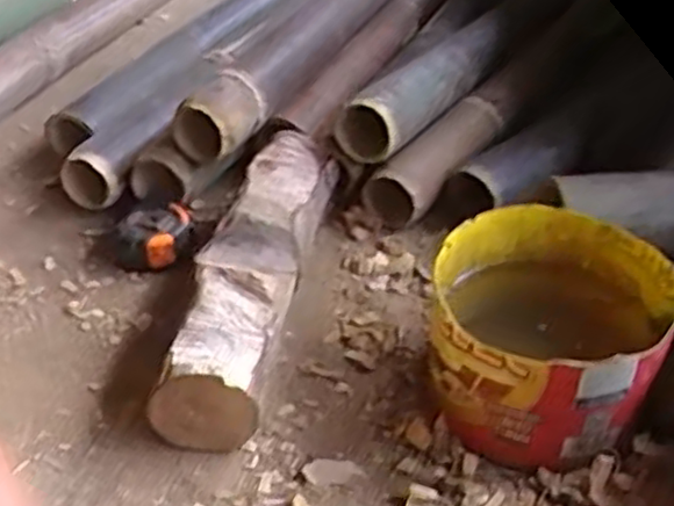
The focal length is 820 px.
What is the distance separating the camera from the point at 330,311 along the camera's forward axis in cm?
60.9

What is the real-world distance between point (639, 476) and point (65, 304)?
0.417 m

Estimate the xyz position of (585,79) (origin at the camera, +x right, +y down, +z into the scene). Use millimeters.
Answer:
(245, -172, 814)

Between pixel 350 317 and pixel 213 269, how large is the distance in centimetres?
11.0

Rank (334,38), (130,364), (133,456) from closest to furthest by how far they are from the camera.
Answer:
(133,456) < (130,364) < (334,38)

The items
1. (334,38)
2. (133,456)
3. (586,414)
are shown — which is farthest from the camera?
(334,38)

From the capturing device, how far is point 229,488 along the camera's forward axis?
481 millimetres

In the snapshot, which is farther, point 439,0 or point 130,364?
point 439,0

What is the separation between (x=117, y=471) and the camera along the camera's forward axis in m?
0.498

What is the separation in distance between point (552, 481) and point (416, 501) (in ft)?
0.263

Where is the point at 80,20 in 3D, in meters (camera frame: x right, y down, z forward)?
(-0.296, -0.269, 0.954)

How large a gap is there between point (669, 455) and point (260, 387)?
0.798ft

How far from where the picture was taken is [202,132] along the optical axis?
67.7 centimetres

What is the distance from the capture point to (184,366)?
1.557 feet

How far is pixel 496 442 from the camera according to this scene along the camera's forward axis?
48.0cm

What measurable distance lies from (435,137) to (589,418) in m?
0.310

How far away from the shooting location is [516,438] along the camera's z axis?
18.51 inches

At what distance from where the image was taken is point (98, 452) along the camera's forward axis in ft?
1.664

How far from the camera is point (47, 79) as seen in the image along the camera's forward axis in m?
0.878

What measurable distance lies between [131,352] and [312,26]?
0.346 meters

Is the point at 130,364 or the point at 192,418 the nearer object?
the point at 192,418

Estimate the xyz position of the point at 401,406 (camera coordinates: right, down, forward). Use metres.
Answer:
(0.042, 0.100, 0.527)

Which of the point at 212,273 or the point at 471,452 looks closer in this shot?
the point at 471,452
